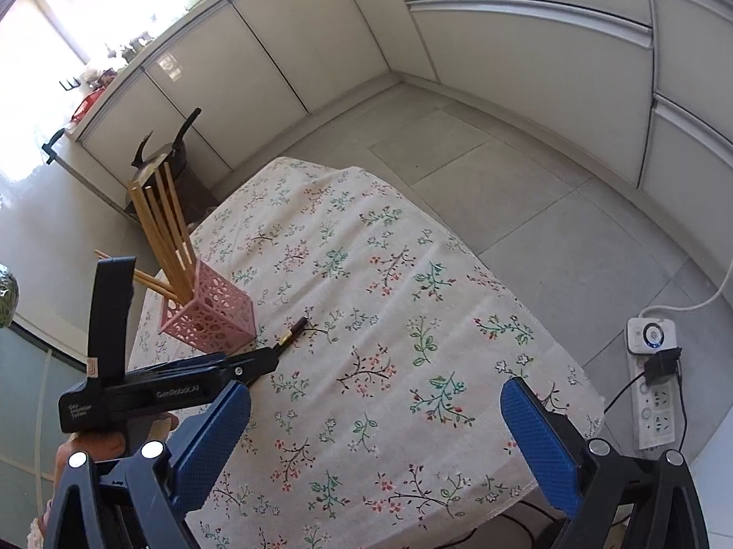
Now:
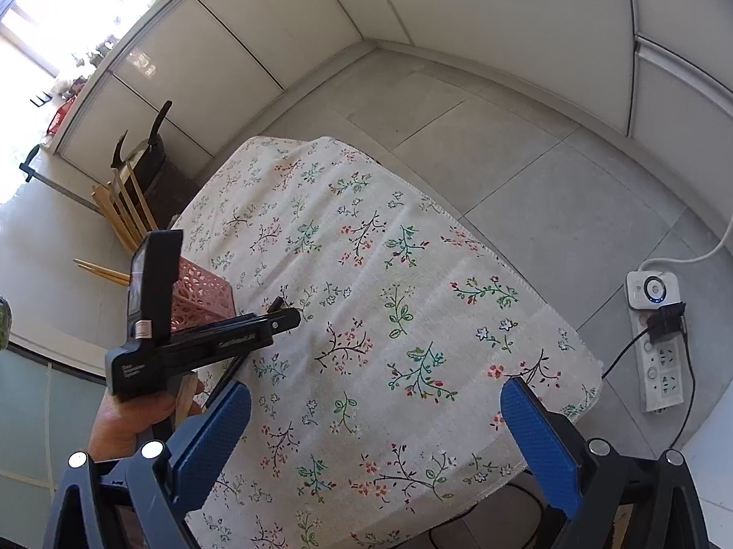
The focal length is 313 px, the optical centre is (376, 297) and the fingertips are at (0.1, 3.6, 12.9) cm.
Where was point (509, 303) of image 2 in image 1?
[526, 340]
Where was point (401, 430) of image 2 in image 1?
[419, 451]
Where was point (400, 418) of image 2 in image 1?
[419, 440]
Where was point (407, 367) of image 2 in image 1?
[429, 393]
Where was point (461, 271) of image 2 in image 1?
[484, 309]
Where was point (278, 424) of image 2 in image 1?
[294, 439]
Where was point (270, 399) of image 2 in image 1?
[286, 415]
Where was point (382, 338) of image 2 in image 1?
[406, 365]
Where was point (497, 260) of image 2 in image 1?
[515, 300]
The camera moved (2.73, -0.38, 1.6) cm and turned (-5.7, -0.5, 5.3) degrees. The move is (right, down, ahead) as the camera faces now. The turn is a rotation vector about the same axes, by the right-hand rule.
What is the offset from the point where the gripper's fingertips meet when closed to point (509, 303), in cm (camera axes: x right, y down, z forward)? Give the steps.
Match in image 1: (526, 340)
Lens distortion: too large to triangulate
Depth by eye: about 21.4 cm
Right of the camera: about 9.7 cm
Down from the camera: about 0.5 cm
Offset = (right, down, depth) - fingertips = (9.7, 0.5, 21.4) - (0.1, 3.6, 12.9) = (9.6, -3.1, 8.5) cm
Is that point where the fingertips would close? no
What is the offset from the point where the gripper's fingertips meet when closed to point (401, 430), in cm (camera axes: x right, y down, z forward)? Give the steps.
Match in image 1: (419, 451)
Lens distortion: too large to triangulate
Depth by eye: about 21.7 cm
Right of the camera: about 1.8 cm
Down from the camera: about 9.9 cm
Offset = (right, down, depth) - fingertips = (1.8, 9.9, 21.7) - (0.1, 3.6, 12.9) = (1.7, 6.3, 8.8) cm
Is that point where the fingertips would close? no
